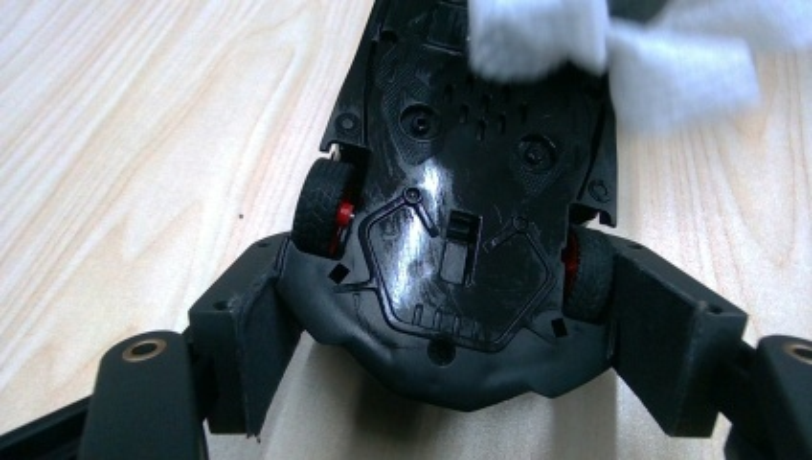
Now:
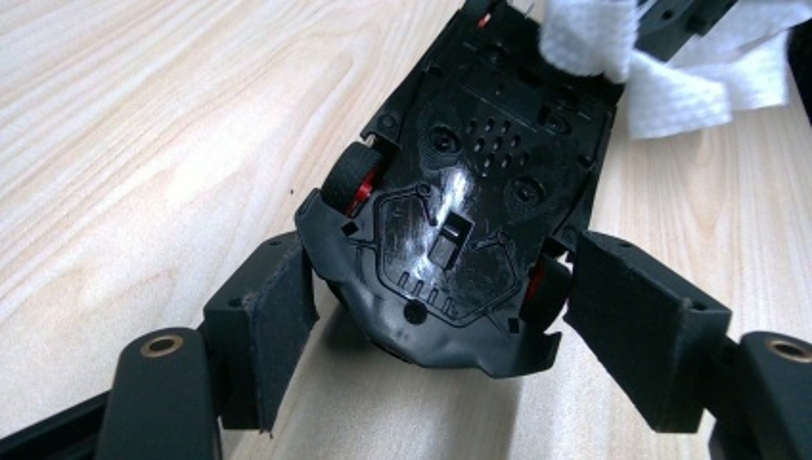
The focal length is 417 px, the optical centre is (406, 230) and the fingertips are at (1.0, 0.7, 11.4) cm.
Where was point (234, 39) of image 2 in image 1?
[172, 64]
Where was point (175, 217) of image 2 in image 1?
[131, 271]
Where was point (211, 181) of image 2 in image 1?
[160, 225]
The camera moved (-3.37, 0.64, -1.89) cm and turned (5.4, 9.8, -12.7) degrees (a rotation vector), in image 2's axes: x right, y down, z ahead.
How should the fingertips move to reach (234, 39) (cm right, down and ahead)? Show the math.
In image 1: (172, 64)
Lens distortion: small
Without the rotation = (172, 64) rotated by (-5.4, -9.8, 12.7) degrees = (124, 34)
Parallax in x = 124 − 234 = -110 px
Pixels from centre = 124 − 406 = -282 px
Depth = (focal length × move right − pixels from centre × move ahead) ÷ parallax = (417 × (-3.37) − (-282) × (-1.89)) ÷ (-110) = (-1405.29 − 532.98) ÷ (-110) = -1938.27 ÷ (-110) = 17.6 cm
Right of the camera = (x − centre x) × depth ÷ focal length = (234 − 406) × 17.6 ÷ 417 = -7.3 cm
Down from the camera = (y − centre y) × depth ÷ focal length = (39 − 230) × 17.6 ÷ 417 = -8.1 cm
From the fingertips = (right, down, depth) − fingertips = (-7.3, -8.1, 17.6) − (1.0, 0.7, 11.4) = (-8.3, -8.8, 6.2) cm
If I closed now, would that point be between the fingertips? no
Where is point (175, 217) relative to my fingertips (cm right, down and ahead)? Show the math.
In image 1: (131, 271)
Lens distortion: small
Without the rotation = (131, 271) rotated by (-5.4, -9.8, 12.7) degrees = (5, 240)
Parallax in x = 5 − 175 = -170 px
Pixels from centre = 5 − 406 = -401 px
Depth = (focal length × move right − pixels from centre × move ahead) ÷ parallax = (417 × (-3.37) − (-401) × (-1.89)) ÷ (-170) = (-1405.29 − 757.89) ÷ (-170) = -2163.18 ÷ (-170) = 12.7 cm
Right of the camera = (x − centre x) × depth ÷ focal length = (175 − 406) × 12.7 ÷ 417 = -7.0 cm
Down from the camera = (y − centre y) × depth ÷ focal length = (217 − 230) × 12.7 ÷ 417 = -0.4 cm
From the fingertips = (right, down, depth) − fingertips = (-7.0, -0.4, 12.7) − (1.0, 0.7, 11.4) = (-8.0, -1.1, 1.3) cm
If I closed now, would that point be between the fingertips? no
